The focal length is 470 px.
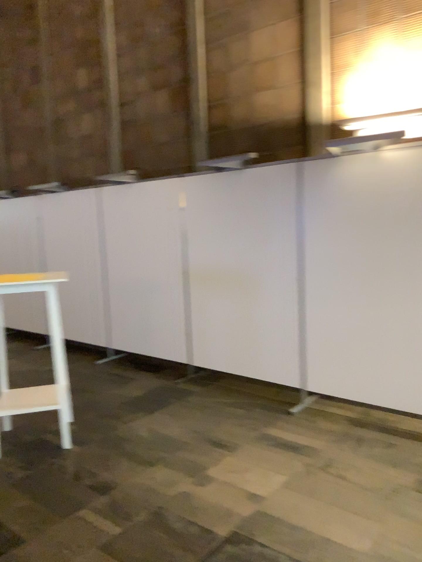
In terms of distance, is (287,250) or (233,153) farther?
(233,153)

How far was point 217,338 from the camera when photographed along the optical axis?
14.1ft

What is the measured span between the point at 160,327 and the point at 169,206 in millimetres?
1225

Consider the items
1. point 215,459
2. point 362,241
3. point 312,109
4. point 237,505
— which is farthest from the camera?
point 312,109

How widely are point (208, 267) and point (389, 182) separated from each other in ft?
5.69

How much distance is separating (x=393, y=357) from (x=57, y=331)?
233 centimetres

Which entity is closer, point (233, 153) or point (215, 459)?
point (215, 459)

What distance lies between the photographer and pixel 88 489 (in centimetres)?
268

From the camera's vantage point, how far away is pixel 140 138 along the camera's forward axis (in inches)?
194

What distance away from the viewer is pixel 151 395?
409 cm

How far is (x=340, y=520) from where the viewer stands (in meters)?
2.32

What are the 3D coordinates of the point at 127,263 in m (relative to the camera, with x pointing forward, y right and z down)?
(4.91, -0.89, -0.17)

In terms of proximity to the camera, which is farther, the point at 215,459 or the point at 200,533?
the point at 215,459

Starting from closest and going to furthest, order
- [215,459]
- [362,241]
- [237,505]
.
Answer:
1. [237,505]
2. [215,459]
3. [362,241]

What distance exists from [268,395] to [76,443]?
5.28 ft

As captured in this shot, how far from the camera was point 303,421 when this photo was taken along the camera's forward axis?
3463 millimetres

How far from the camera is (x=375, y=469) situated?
109 inches

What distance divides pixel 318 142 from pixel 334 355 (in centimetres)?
166

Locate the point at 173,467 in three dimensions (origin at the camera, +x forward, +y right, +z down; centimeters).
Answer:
(288, -24, 117)

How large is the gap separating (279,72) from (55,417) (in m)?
3.34

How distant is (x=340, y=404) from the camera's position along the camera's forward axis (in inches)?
147

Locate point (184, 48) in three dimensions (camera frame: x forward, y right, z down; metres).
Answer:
(4.43, -0.26, -2.20)

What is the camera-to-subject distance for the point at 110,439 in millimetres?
3289
